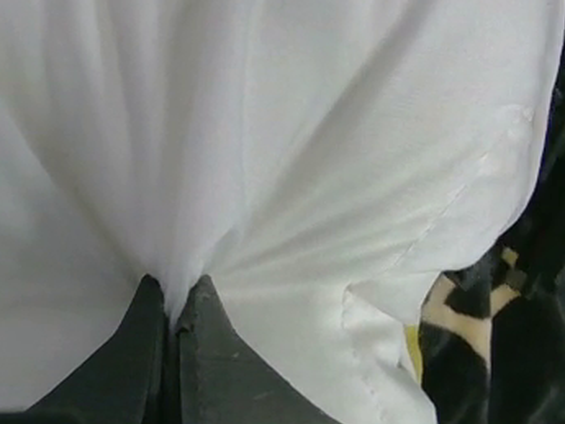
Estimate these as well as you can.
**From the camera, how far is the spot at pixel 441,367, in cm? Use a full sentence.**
In camera coordinates, the spot at pixel 441,367 has a depth of 38.0 cm.

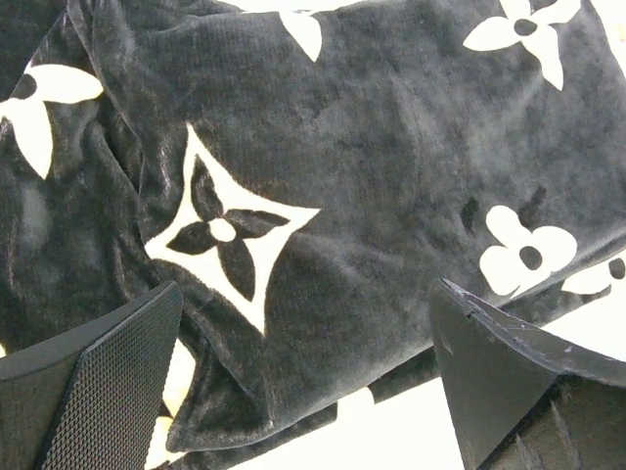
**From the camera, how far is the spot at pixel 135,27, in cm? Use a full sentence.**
In camera coordinates, the spot at pixel 135,27 has a depth of 36.8 cm.

